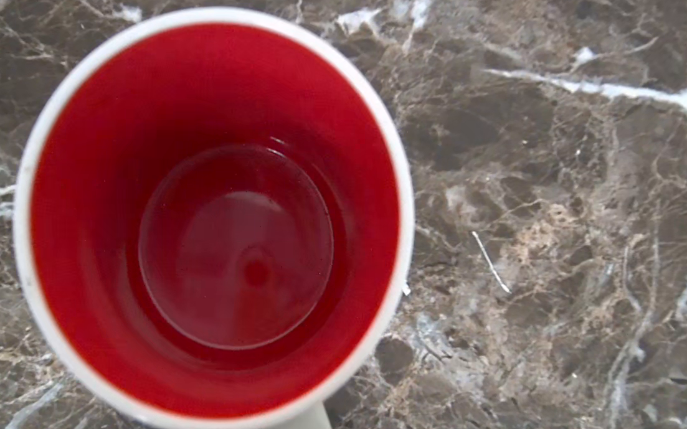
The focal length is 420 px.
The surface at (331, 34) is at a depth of 19 centimeters.
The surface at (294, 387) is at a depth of 9 centimeters.
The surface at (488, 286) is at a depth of 18 centimeters.
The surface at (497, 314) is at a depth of 18 centimeters.
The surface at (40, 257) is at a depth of 8 centimeters.
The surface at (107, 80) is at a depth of 9 centimeters.
